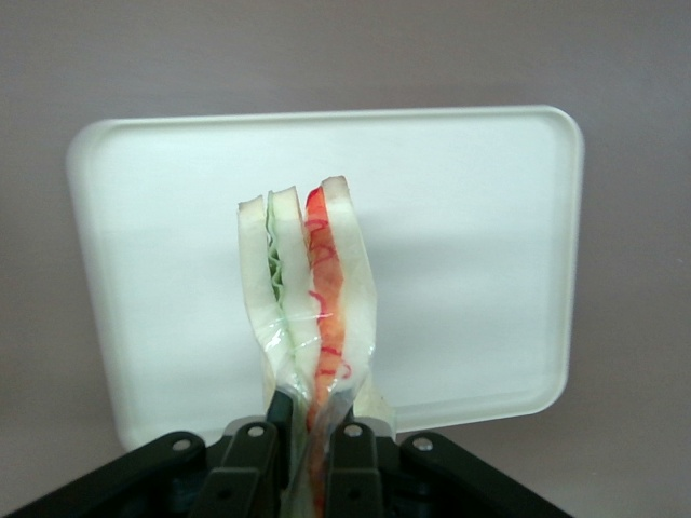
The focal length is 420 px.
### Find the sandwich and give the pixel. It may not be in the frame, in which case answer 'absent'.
(313, 291)

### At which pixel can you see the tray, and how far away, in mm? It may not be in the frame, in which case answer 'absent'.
(464, 248), 345 millimeters

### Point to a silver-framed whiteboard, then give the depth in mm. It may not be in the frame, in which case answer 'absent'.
absent

